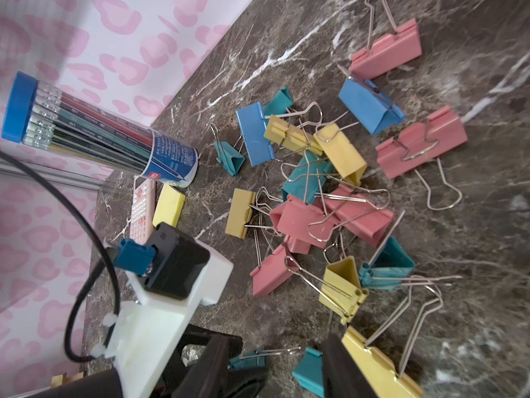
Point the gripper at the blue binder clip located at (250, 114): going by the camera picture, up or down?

up

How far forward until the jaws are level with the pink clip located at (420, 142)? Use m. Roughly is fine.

0.10 meters

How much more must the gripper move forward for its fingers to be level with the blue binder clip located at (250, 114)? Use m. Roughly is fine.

0.18 meters

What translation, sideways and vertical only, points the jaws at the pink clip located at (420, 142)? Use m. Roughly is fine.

0.10 meters right / 0.06 meters up

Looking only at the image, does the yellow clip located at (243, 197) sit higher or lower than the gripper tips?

higher

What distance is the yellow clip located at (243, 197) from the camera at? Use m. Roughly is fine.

0.27 meters

